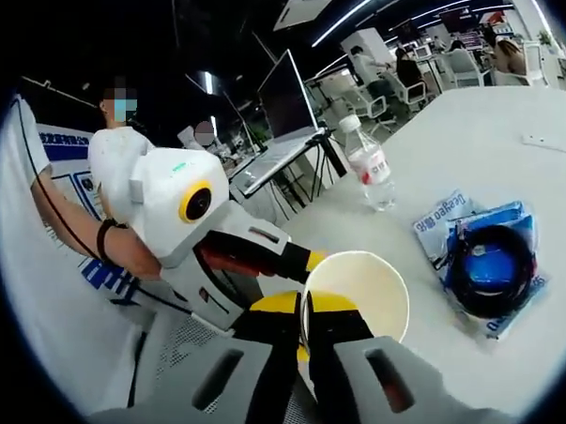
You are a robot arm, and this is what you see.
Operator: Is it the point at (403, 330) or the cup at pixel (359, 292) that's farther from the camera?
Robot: The cup at pixel (359, 292).
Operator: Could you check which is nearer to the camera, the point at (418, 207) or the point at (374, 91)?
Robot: The point at (418, 207).
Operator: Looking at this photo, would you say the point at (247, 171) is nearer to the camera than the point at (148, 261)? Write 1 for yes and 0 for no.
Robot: 0
